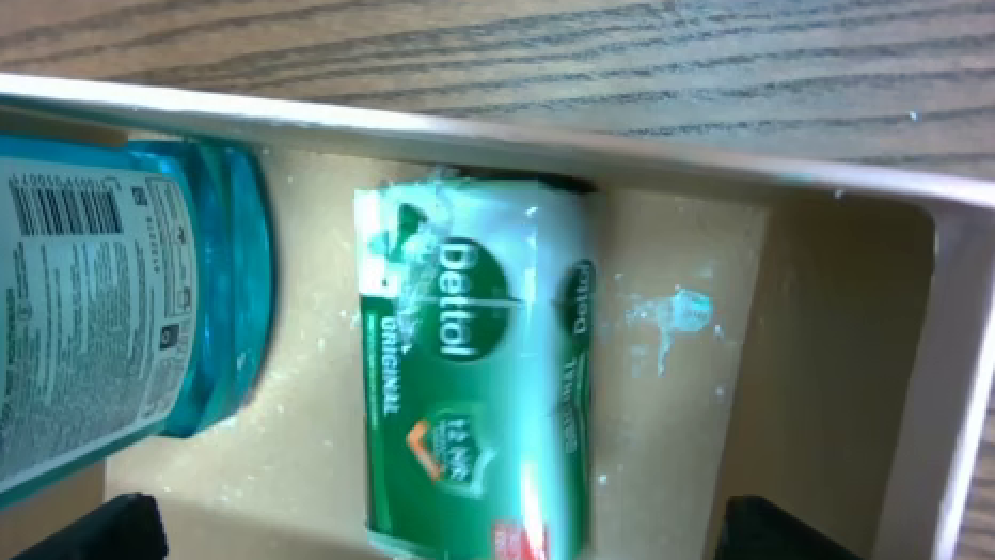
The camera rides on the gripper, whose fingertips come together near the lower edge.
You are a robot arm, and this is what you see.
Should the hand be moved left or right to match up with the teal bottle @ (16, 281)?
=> left
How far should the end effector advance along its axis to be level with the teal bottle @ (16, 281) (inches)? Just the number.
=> 1.1
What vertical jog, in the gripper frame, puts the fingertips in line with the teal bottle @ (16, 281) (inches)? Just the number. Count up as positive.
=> 1.0
